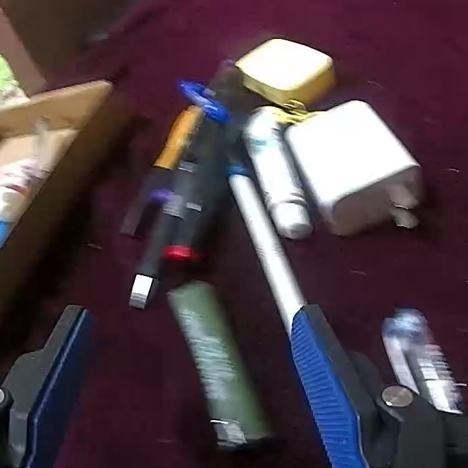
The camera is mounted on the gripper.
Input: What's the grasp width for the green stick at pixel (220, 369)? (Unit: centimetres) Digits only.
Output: 1.8
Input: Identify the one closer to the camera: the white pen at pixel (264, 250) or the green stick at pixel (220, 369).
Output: green stick
